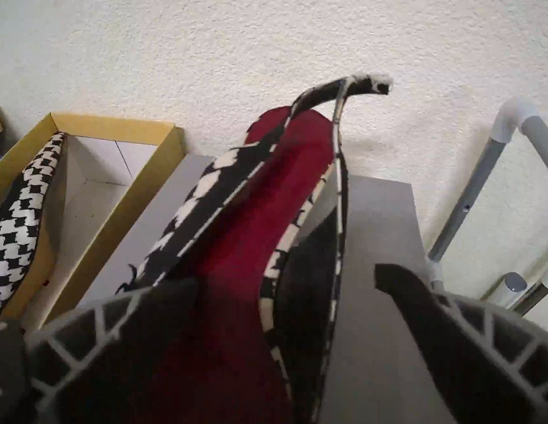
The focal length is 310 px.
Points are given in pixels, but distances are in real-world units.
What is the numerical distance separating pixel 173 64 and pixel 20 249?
193 millimetres

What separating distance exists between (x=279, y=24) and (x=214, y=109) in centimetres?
9.4

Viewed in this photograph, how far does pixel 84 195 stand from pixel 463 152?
401mm

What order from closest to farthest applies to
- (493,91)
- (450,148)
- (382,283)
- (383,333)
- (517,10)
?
(382,283)
(383,333)
(517,10)
(493,91)
(450,148)

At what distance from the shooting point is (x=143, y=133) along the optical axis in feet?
0.961

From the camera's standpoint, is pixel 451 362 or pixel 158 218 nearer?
pixel 451 362

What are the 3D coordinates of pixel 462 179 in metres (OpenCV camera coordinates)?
(0.177, -0.030, 0.274)

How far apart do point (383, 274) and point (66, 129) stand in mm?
339

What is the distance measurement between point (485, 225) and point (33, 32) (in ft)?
1.606

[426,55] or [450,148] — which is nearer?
[426,55]

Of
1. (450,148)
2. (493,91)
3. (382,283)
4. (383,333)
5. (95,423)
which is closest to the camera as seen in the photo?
(95,423)

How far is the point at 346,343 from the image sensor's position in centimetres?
14.0

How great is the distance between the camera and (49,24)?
0.785 ft

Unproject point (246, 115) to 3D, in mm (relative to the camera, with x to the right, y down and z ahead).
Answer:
(-25, -85, 272)

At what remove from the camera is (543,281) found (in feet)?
0.991

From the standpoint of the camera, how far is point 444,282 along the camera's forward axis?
392mm

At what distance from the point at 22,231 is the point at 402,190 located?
0.293m

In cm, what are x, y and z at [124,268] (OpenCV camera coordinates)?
(-8.2, 3.1, 16.9)

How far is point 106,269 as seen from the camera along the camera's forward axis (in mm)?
168

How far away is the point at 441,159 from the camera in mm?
265

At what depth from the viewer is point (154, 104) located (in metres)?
0.282

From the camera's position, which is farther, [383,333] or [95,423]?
[383,333]

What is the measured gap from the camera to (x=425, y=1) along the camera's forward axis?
0.596ft
